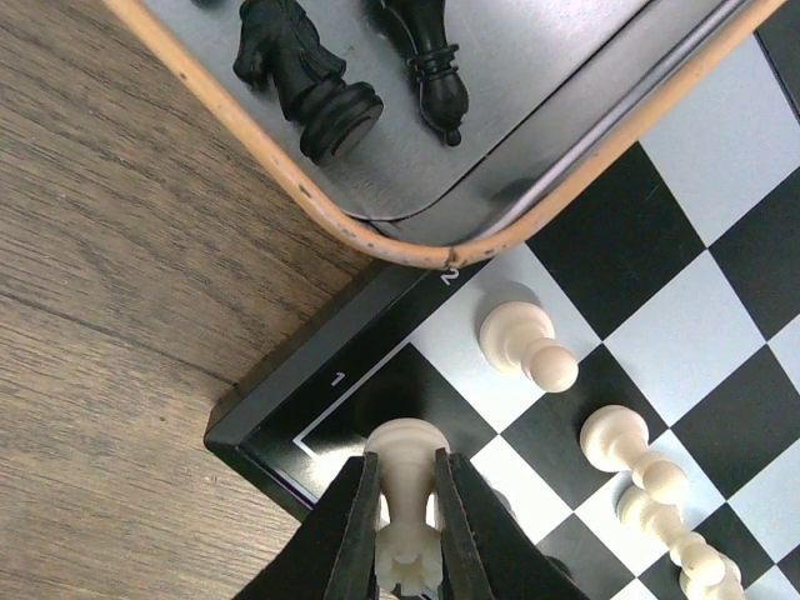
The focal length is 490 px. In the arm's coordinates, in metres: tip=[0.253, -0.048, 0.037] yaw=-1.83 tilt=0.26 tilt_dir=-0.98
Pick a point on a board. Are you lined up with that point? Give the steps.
Board: pixel (665, 275)
Spot straight below the gripper: (408, 482)
Offset right in the picture ≈ 0.062 m
Offset up in the picture ≈ 0.036 m
Picture right, in the arm's axes = (cos(yaw), sin(yaw)) = (cos(-1.83), sin(-1.83)) = (-0.256, -0.967)
Picture up, in the arm's axes = (-sin(yaw), cos(yaw)) = (0.967, -0.256)
Move = offset right · picture right + offset up · picture up = 0.062 · (-0.256, -0.967) + 0.036 · (0.967, -0.256) = (0.019, -0.069) m
Goal = tip + move = (0.253, -0.048) + (0.019, -0.069) = (0.272, -0.117) m
Length of the move = √(0.019² + (-0.069)²) = 0.072 m
Lined up (within 0.02 m)? 0.072 ≥ 0.02, so no
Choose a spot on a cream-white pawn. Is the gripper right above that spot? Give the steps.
Cream-white pawn: pixel (518, 331)
Spot straight below the gripper: (408, 482)
Offset right in the picture ≈ 0.024 m
Offset up in the picture ≈ 0.027 m
Picture right, in the arm's axes = (cos(yaw), sin(yaw)) = (cos(-1.83), sin(-1.83)) = (-0.256, -0.967)
Picture up, in the arm's axes = (-sin(yaw), cos(yaw)) = (0.967, -0.256)
Move = offset right · picture right + offset up · picture up = 0.024 · (-0.256, -0.967) + 0.027 · (0.967, -0.256) = (0.020, -0.030) m
Goal = tip + move = (0.253, -0.048) + (0.020, -0.030) = (0.273, -0.078) m
Length of the move = √(0.020² + (-0.030)²) = 0.036 m
Lined up (within 0.02 m)? 0.036 ≥ 0.02, so no
